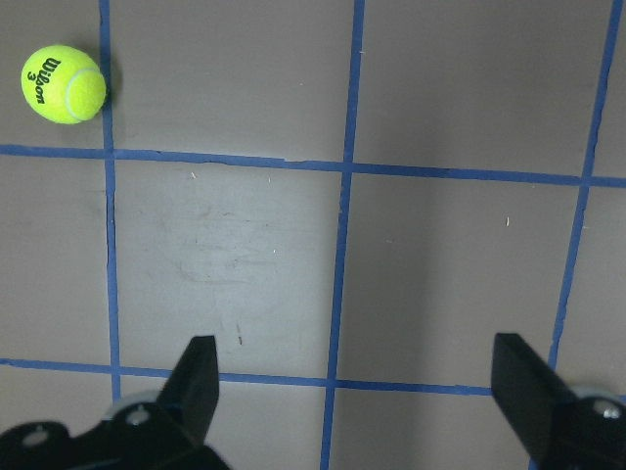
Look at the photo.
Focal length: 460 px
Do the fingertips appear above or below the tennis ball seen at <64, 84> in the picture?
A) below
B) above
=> A
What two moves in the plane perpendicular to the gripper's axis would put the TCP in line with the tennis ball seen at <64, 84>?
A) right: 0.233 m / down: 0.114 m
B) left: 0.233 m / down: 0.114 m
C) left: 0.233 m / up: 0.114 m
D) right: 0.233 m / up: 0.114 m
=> C
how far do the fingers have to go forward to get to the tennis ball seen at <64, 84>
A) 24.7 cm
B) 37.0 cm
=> A
